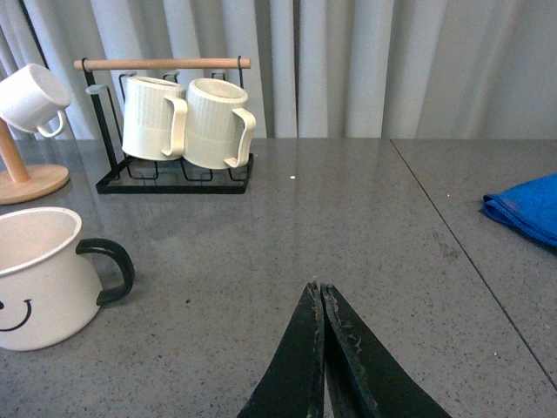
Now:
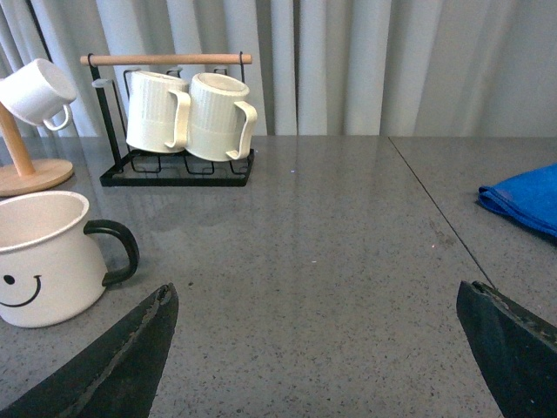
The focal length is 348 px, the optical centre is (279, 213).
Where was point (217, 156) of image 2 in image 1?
[215, 164]
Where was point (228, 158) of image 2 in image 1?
[226, 166]
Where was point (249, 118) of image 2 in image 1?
[247, 126]
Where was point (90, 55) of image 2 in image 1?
[84, 59]
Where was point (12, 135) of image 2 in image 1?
[5, 142]
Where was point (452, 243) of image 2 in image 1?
[457, 256]
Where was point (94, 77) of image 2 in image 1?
[88, 83]
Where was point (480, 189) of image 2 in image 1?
[485, 197]
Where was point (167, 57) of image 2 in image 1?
[164, 61]
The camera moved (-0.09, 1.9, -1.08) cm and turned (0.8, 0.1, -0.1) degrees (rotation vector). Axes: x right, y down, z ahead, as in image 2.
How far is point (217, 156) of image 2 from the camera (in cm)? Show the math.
In image 1: (215, 164)
Lens distortion: small
Without the rotation = (215, 164) rotated by (-0.8, -0.1, 0.1) degrees = (215, 169)
Disparity in y = 169 − 156 = 13 px
Pixels from centre = 169 − 213 = -44 px
Depth = (focal length × move down − pixels from centre × move ahead) / disparity = (348 × 1.9 − (-44) × (-1.08)) / 13 = (661.2 − 47.52) / 13 = 613.68 / 13 = 47.2 cm
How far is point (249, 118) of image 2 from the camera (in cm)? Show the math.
In image 1: (247, 126)
Lens distortion: small
Without the rotation = (247, 126) rotated by (-0.8, -0.1, 0.1) degrees = (247, 131)
Disparity in y = 131 − 118 = 13 px
Pixels from centre = 131 − 213 = -82 px
Depth = (focal length × move down − pixels from centre × move ahead) / disparity = (348 × 1.9 − (-82) × (-1.08)) / 13 = (661.2 − 88.56) / 13 = 572.64 / 13 = 44.0 cm
